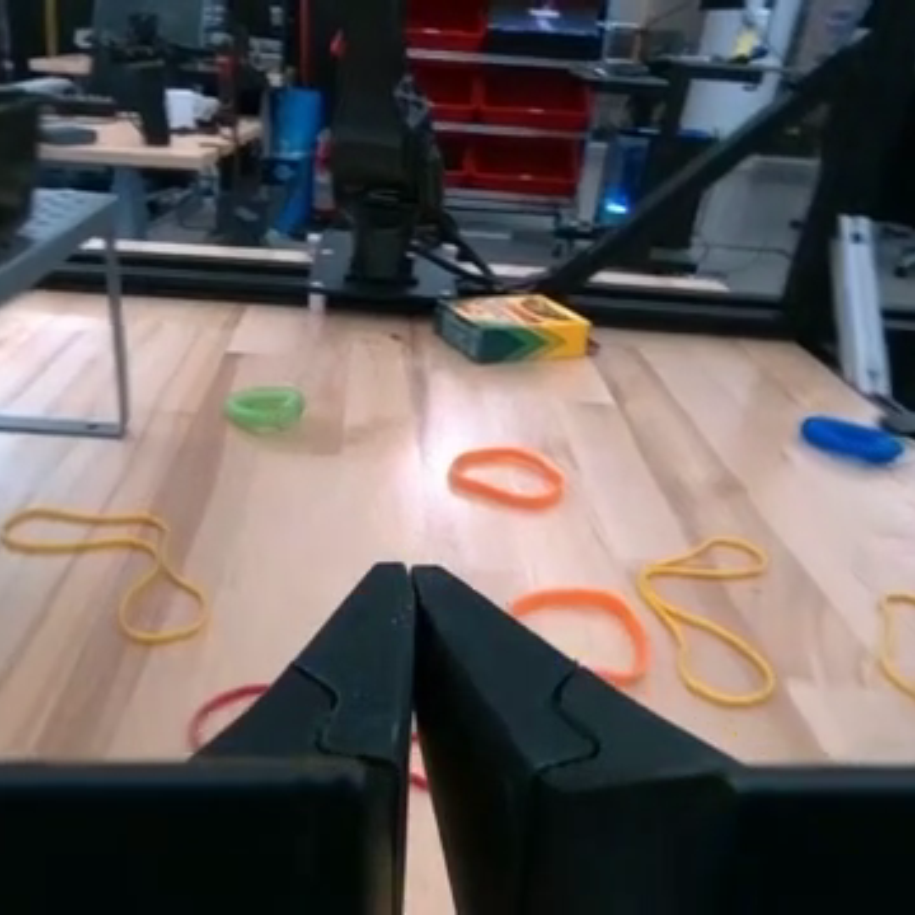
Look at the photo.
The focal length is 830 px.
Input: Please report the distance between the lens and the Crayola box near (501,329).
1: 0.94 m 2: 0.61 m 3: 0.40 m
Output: 2
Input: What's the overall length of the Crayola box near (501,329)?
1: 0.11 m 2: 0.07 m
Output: 1
